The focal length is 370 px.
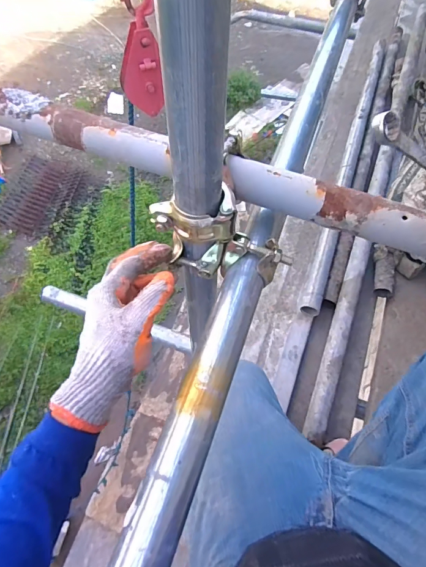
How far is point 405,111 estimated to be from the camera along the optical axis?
45.54 inches

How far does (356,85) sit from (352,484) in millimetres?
1347

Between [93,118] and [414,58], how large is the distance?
1.320 meters

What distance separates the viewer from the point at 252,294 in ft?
1.324

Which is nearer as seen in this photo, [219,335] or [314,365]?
[219,335]

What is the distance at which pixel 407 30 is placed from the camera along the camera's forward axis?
1408 mm

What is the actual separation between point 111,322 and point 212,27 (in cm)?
25.6

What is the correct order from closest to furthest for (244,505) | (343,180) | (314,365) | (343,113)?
(244,505), (314,365), (343,180), (343,113)

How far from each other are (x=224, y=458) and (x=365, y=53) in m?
1.583

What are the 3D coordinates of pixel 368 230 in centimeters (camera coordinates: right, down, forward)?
(16.5, -5.6, 37.7)

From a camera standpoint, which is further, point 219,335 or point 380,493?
point 380,493

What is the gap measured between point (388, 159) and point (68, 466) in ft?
3.696

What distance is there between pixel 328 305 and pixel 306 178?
599 millimetres

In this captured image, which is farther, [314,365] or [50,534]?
[314,365]

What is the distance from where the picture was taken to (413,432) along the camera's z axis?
0.472 metres

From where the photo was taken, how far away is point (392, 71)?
1.307 m

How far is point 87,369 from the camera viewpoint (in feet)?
1.124

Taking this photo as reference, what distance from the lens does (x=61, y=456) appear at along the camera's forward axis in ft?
1.095

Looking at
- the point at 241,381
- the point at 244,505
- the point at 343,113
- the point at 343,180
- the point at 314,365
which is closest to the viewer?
the point at 244,505

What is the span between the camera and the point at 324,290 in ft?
3.041

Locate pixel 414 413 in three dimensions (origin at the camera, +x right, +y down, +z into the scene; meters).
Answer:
(0.261, 0.169, 0.478)

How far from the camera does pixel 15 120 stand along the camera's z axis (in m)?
0.456

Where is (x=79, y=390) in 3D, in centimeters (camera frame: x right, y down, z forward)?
(-11.8, 9.4, 33.9)
